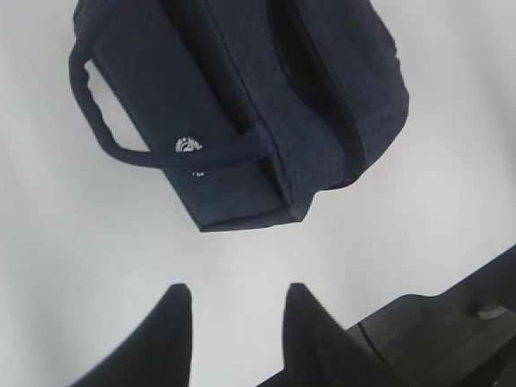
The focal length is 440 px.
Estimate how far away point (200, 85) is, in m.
0.30
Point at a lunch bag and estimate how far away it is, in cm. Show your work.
Pixel: (213, 108)
Endpoints: (85, 115), (407, 115)
Span in pixels = 407 - 85 = 322 px
Real span ≈ 21.8 cm
Distance = focal length * real span / span in pixels = 440 * 21.8 / 322 = 29.8 cm
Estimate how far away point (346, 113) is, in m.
0.28
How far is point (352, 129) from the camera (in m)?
0.28
